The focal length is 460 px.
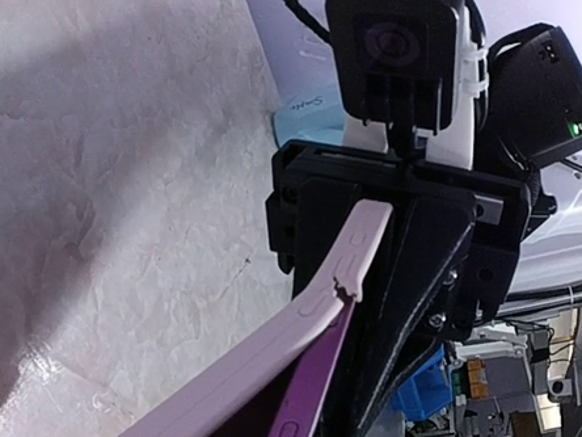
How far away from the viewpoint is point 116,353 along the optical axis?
20.5 cm

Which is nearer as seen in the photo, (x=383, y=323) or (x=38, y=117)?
(x=383, y=323)

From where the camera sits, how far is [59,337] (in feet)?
0.570

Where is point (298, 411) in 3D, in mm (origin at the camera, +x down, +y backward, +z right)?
(35, -78, 1)

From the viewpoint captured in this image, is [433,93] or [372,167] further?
[372,167]

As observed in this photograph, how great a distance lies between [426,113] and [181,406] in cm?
10.1

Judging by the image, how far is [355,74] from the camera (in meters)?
0.126

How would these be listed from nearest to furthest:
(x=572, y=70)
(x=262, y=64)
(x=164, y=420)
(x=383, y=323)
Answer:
(x=164, y=420) → (x=383, y=323) → (x=572, y=70) → (x=262, y=64)

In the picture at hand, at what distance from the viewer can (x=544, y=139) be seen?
203mm

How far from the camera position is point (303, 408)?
0.079 m

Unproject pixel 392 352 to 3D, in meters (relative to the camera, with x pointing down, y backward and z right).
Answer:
(0.035, -0.117, 0.027)

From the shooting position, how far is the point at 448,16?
0.100 metres

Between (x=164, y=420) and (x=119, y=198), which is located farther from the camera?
(x=119, y=198)

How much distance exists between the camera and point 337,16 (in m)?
0.111

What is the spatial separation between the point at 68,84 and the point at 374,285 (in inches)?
7.00

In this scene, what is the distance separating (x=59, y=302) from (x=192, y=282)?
11.2 centimetres

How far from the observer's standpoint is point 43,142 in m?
0.187

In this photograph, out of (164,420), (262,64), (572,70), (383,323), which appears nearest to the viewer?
(164,420)

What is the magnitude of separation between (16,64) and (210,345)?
7.96 inches

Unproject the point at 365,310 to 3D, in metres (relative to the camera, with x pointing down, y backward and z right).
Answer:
(0.025, -0.123, 0.020)

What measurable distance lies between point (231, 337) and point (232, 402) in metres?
0.248

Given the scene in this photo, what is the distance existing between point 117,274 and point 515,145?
0.209 m

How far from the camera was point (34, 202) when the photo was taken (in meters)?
0.177
